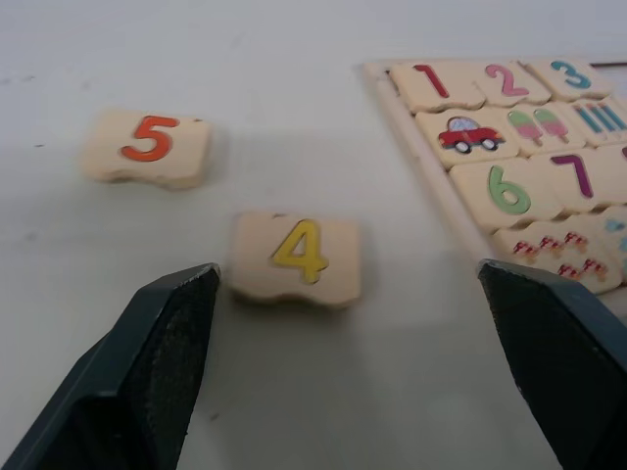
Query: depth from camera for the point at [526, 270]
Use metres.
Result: 0.085 m
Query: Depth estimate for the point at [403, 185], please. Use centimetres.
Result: 13.5 cm
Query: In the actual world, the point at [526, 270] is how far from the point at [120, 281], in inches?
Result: 3.9 in
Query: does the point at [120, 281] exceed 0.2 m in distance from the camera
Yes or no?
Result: no
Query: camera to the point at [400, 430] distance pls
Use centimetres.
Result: 9.3 cm
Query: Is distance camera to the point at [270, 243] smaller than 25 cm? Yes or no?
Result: yes
